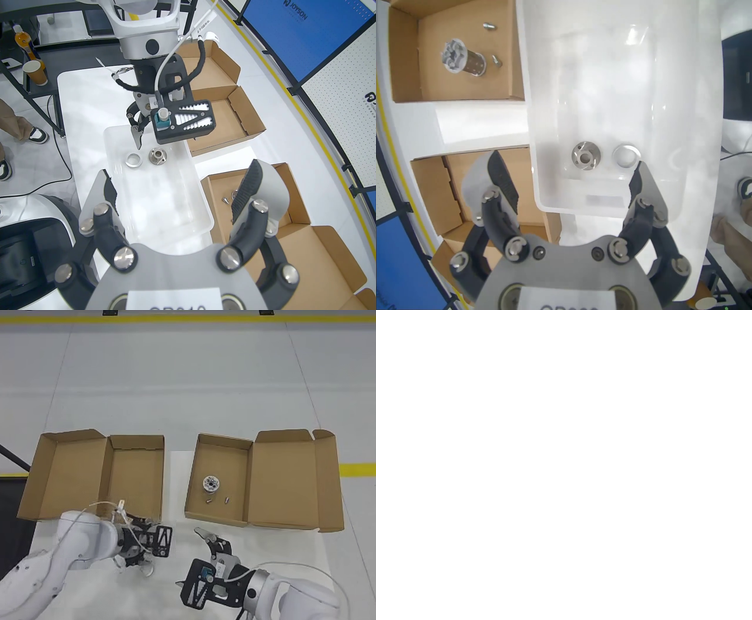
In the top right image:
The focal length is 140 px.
Query: What's the camera depth reading for the flanged metal hub seen at (585, 159) (millimeters)?
Result: 261
Query: Judging from the image, how far is pixel (584, 18) from the flanged metal hub seen at (585, 159) (millimeters)?
Result: 239
Query: In the actual world, pixel (421, 109) is how far from pixel (524, 33) (millimeters)?
Result: 362
